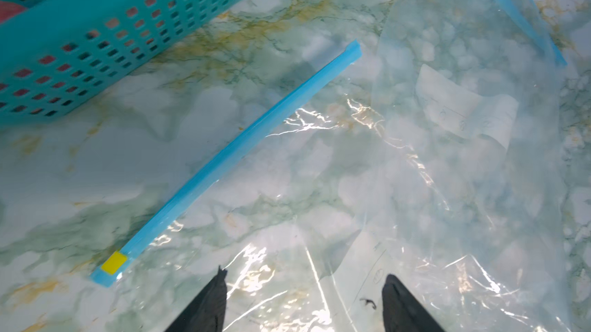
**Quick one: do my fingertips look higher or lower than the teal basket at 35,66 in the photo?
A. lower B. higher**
A. lower

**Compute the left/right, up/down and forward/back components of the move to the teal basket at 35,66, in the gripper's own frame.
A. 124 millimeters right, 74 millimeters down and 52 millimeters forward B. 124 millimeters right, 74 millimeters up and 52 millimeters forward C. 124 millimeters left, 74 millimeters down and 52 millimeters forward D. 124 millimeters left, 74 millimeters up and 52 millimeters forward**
D. 124 millimeters left, 74 millimeters up and 52 millimeters forward

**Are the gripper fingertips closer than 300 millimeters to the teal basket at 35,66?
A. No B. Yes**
B. Yes

